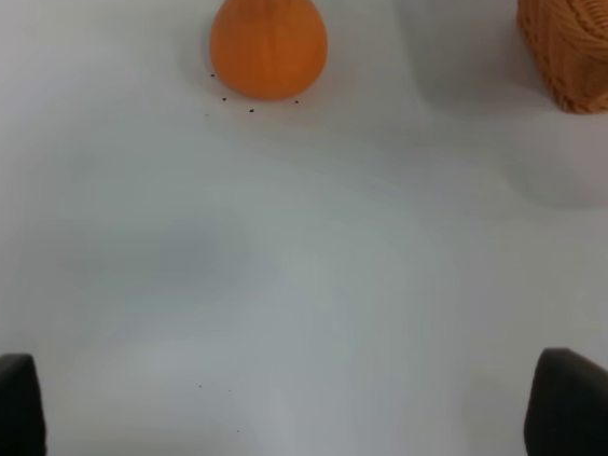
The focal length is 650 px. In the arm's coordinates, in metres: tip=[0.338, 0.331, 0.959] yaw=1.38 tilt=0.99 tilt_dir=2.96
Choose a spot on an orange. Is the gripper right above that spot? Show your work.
Orange: pixel (270, 43)
Where the gripper would land: below the picture
Gap right in the picture ≈ -0.003 m
Gap up in the picture ≈ 0.306 m
Picture right, in the arm's axes = (cos(yaw), sin(yaw)) = (cos(1.38), sin(1.38)) = (0.190, 0.982)
Picture up, in the arm's axes = (-sin(yaw), cos(yaw)) = (-0.982, 0.190)
Move = gap right × picture right + gap up × picture up = -0.003 × (0.190, 0.982) + 0.306 × (-0.982, 0.190) = (-0.301, 0.055) m
Target = tip + move = (0.338, 0.331) + (-0.301, 0.055) = (0.037, 0.386) m
Length of the move = √((-0.301)² + 0.055²) = 0.306 m
Lined up (within 0.02 m)? 0.306 ≥ 0.02, so no
